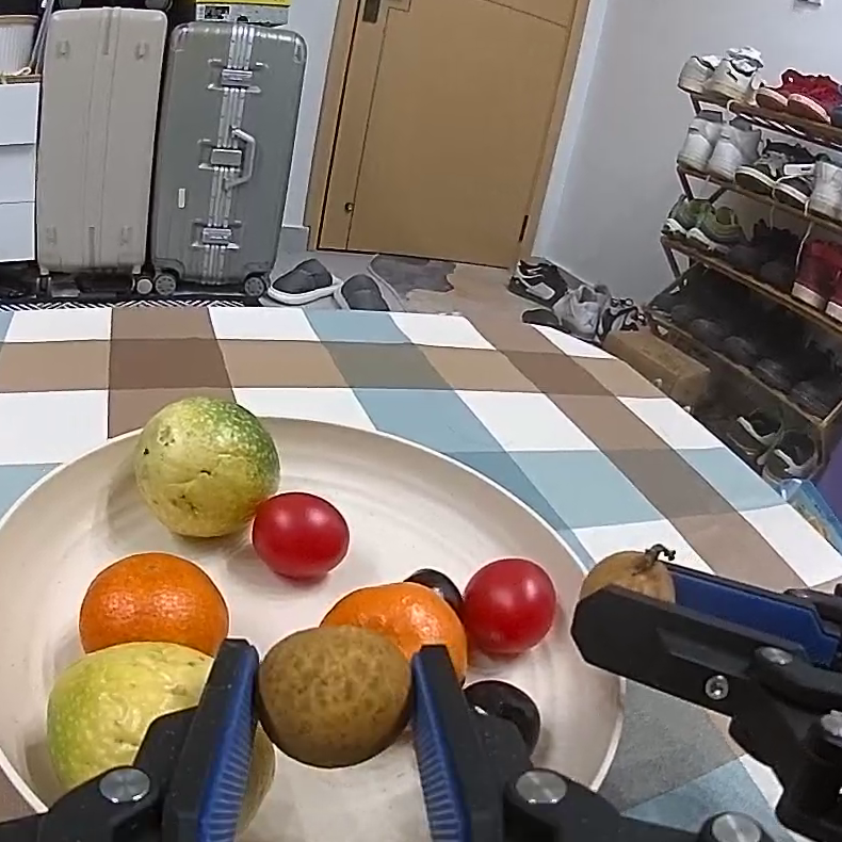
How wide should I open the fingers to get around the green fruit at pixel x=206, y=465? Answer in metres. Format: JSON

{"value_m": 0.046}

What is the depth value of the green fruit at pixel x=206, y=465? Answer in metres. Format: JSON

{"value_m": 0.206}

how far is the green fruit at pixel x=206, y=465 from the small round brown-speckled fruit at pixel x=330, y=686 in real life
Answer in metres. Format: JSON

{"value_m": 0.114}

